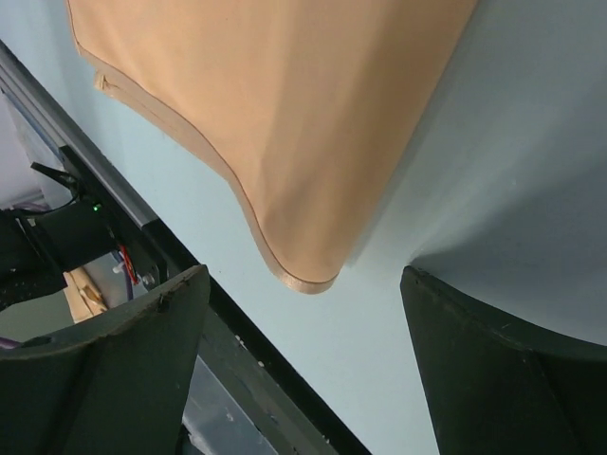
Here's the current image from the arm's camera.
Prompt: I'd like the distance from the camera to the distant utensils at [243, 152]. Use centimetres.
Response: not in frame

Prompt: Give the pixel coordinates of a napkin.
Response: [285, 114]

Prompt: In terms of distance to the camera, which is greater: the spot at pixel [49, 355] or the spot at pixel [229, 36]?
Response: spot at pixel [229, 36]

